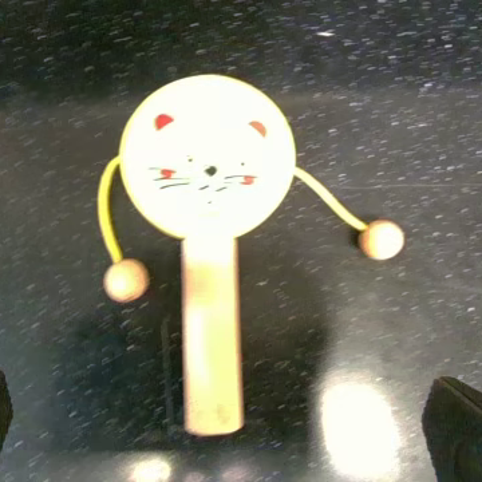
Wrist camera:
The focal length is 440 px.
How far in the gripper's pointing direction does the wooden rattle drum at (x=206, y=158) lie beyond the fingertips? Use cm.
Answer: 4.2 cm
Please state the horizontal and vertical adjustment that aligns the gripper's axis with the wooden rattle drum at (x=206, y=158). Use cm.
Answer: left 0.4 cm and up 3.8 cm
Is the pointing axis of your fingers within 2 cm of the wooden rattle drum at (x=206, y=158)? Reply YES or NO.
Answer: NO
